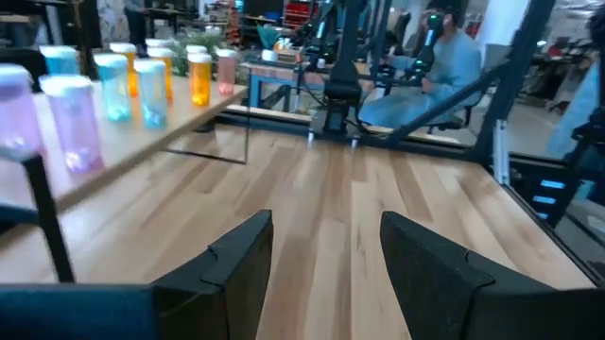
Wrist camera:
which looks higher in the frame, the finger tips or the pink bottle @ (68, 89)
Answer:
the pink bottle @ (68, 89)
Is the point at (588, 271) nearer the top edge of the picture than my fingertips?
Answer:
no
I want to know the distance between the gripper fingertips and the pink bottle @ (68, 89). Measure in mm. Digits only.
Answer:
189
